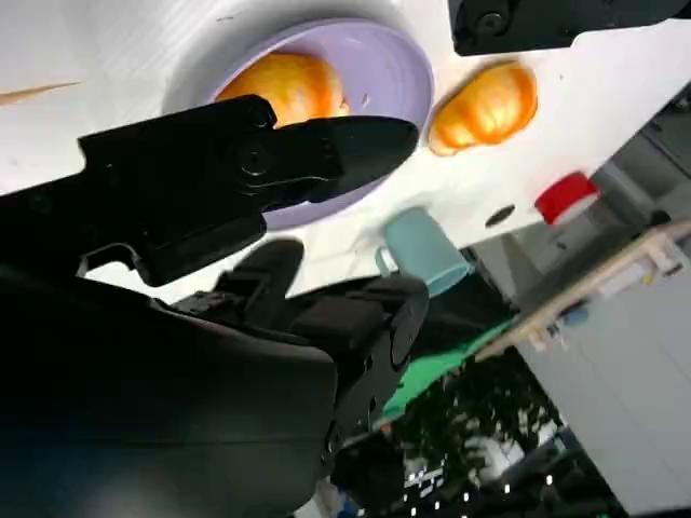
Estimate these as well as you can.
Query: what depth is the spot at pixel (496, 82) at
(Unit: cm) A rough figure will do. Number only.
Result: 35
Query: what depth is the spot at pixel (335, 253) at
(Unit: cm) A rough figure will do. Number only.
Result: 52
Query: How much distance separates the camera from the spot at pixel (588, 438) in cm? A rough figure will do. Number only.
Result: 220
